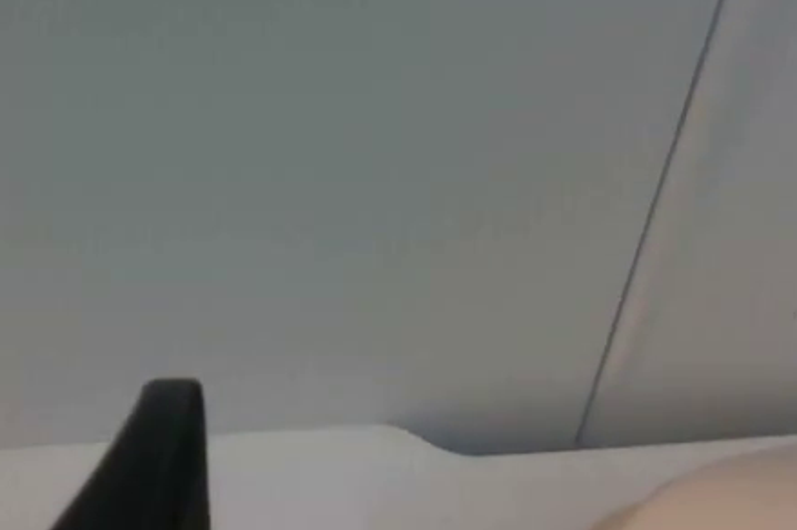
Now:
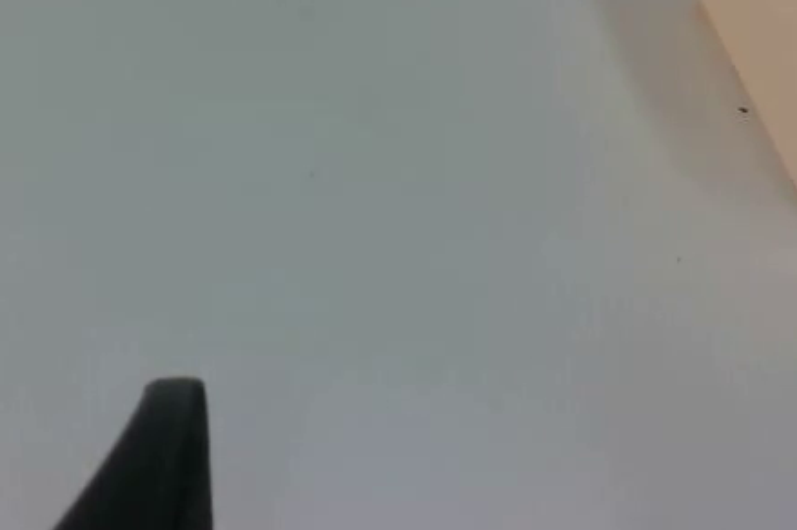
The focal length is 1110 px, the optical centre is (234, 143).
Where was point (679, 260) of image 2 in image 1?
out of view
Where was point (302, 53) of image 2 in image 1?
out of view
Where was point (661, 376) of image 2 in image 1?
out of view
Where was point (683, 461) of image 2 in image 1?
out of view
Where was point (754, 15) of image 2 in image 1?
out of view
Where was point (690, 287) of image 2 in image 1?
out of view
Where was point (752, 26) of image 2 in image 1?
out of view
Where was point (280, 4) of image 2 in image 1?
out of view
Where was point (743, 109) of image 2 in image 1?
out of view
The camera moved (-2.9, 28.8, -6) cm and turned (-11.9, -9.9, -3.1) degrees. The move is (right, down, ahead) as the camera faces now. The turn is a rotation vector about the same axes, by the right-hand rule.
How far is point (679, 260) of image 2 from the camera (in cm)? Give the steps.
In image 1: out of view, so can't triangulate
Estimated depth ≈ 48.5 cm
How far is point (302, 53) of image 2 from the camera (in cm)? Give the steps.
In image 1: out of view, so can't triangulate
Estimated depth ≈ 58.3 cm
